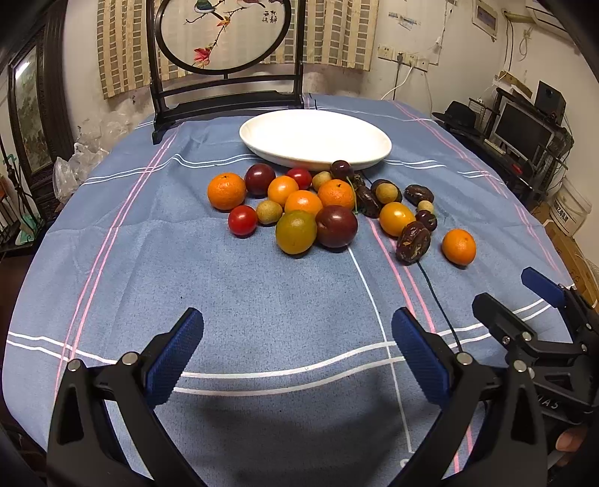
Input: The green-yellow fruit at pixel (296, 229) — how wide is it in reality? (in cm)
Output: Approximately 3.7 cm.
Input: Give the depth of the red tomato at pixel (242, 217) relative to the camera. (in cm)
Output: About 21.8 cm.
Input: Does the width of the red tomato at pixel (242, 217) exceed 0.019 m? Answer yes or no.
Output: yes
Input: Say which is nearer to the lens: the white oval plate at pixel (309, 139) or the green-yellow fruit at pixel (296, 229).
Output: The green-yellow fruit sits closer.
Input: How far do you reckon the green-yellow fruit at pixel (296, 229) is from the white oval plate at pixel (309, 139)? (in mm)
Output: ~263 mm
